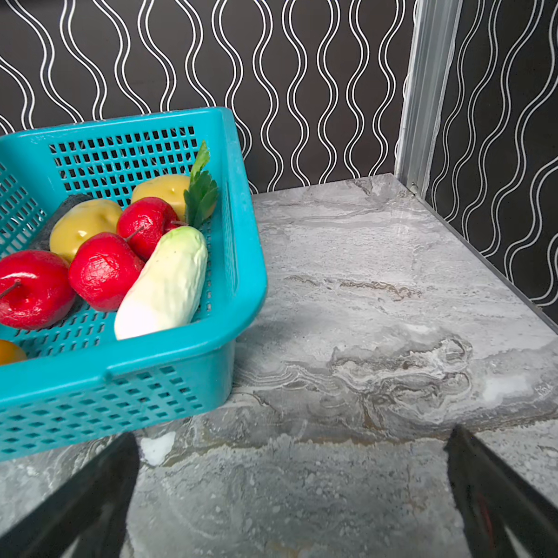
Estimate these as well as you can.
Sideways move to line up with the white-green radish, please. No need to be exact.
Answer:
4 in to the left
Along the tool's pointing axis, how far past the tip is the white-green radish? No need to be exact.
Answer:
5 in
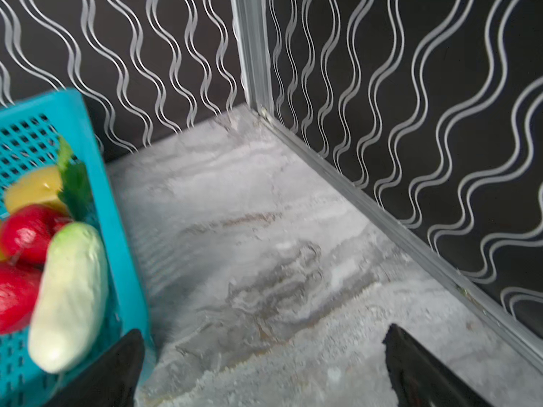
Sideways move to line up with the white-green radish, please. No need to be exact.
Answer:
6 in to the left
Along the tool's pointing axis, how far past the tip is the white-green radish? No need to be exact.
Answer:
3 in
